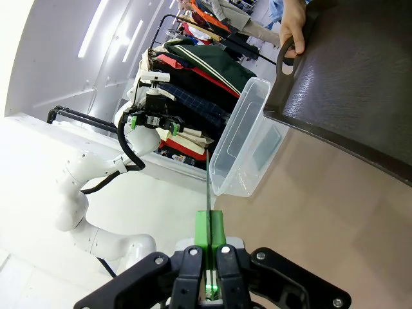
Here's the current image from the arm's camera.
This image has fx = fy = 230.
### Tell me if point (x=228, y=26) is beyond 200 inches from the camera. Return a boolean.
false

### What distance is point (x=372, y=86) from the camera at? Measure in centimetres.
Maybe 23.3 centimetres.

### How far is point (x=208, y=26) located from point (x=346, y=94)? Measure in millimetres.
Estimated: 3294 millimetres.

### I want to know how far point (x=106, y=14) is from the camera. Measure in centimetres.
Around 271.0 centimetres.

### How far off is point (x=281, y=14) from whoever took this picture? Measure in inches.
The camera is 60.7 inches from point (x=281, y=14).

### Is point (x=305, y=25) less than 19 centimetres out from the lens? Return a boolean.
false

